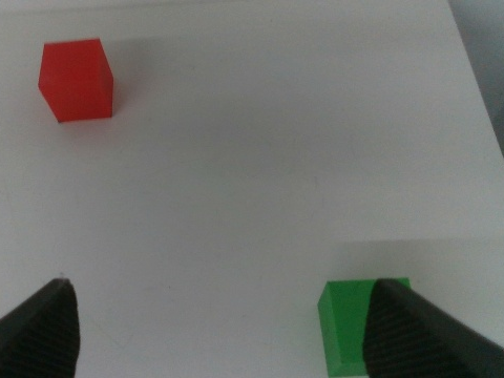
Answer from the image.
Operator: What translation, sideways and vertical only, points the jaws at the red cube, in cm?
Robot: Go 11.0 cm left and 1.7 cm up.
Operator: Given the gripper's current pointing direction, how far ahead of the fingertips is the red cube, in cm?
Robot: Roughly 30.8 cm ahead of the tips.
